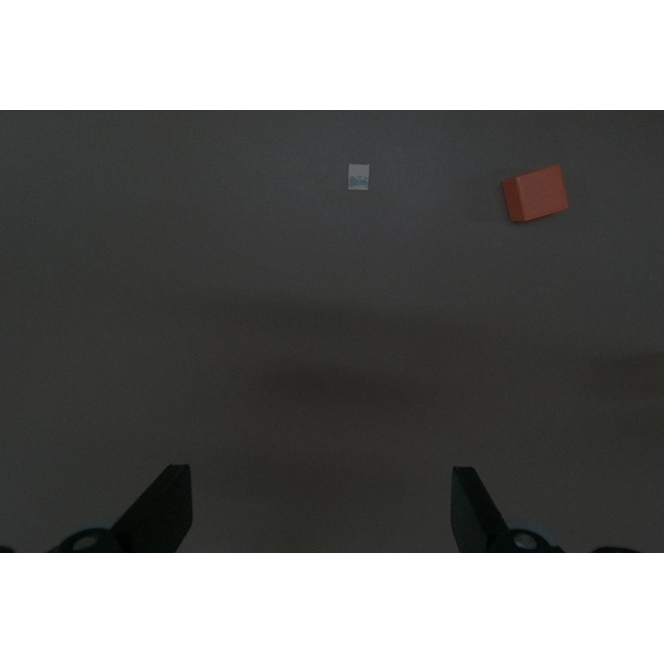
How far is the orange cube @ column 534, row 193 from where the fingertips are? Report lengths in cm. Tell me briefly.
Close to 41.3 cm.
